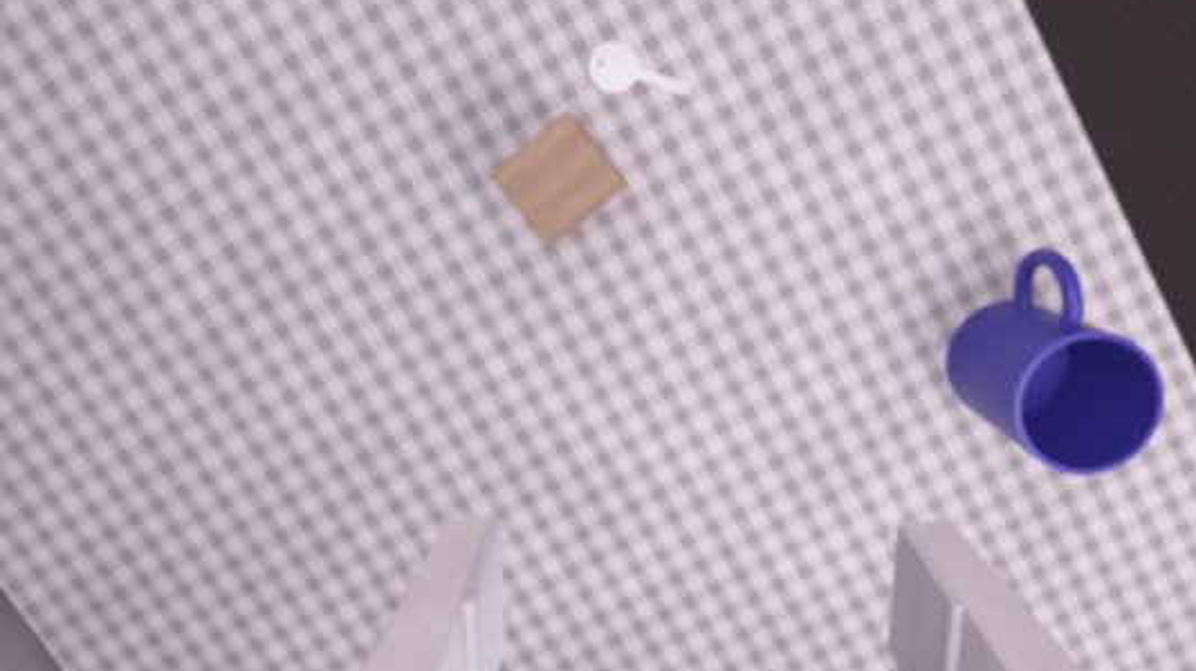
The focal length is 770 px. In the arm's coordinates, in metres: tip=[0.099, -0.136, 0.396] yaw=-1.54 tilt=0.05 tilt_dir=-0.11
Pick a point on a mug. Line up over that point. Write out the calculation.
Mug: pixel (1071, 389)
Going straight down, the gripper lands at: (644, 262)
Offset right in the image ≈ 0.250 m
Offset up in the image ≈ -0.071 m
Image right, in the arm's axes = (cos(yaw), sin(yaw)) = (cos(-1.54), sin(-1.54)) = (0.031, -1.000)
Image up, in the arm's axes = (-sin(yaw), cos(yaw)) = (1.000, 0.031)
Move = offset right × image right + offset up × image up = 0.250 × (0.031, -1.000) + (-0.071) × (1.000, 0.031) = (-0.063, -0.252) m
New position = tip + move = (0.099, -0.136) + (-0.063, -0.252) = (0.036, -0.388) m
Length of the move = √((-0.063)² + (-0.252)²) = 0.260 m
Lined up before moving (within 0.02 m)? 0.260 ≥ 0.02, so no
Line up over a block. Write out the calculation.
Block: pixel (559, 178)
Going straight down, the gripper lands at: (644, 262)
Offset right in the image ≈ -0.043 m
Offset up in the image ≈ 0.051 m
Image right, in the arm's axes = (cos(yaw), sin(yaw)) = (cos(-1.54), sin(-1.54)) = (0.031, -1.000)
Image up, in the arm's axes = (-sin(yaw), cos(yaw)) = (1.000, 0.031)
Move = offset right × image right + offset up × image up = -0.043 × (0.031, -1.000) + 0.051 × (1.000, 0.031) = (0.050, 0.045) m
New position = tip + move = (0.099, -0.136) + (0.050, 0.045) = (0.149, -0.091) m
Length of the move = √(0.050² + 0.045²) = 0.067 m
Lined up before moving (within 0.02 m)? 0.067 ≥ 0.02, so no
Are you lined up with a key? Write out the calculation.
Key: pixel (624, 70)
Going straight down, the gripper lands at: (644, 262)
Offset right in the image ≈ -0.012 m
Offset up in the image ≈ 0.109 m
Image right, in the arm's axes = (cos(yaw), sin(yaw)) = (cos(-1.54), sin(-1.54)) = (0.031, -1.000)
Image up, in the arm's axes = (-sin(yaw), cos(yaw)) = (1.000, 0.031)
Move = offset right × image right + offset up × image up = -0.012 × (0.031, -1.000) + 0.109 × (1.000, 0.031) = (0.109, 0.015) m
New position = tip + move = (0.099, -0.136) + (0.109, 0.015) = (0.208, -0.121) m
Length of the move = √(0.109² + 0.015²) = 0.110 m
Lined up (within 0.02 m)? 0.110 ≥ 0.02, so no
